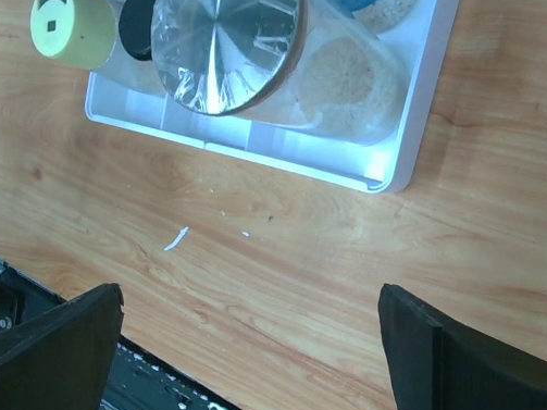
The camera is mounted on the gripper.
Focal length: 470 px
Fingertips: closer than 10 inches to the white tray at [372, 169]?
Yes

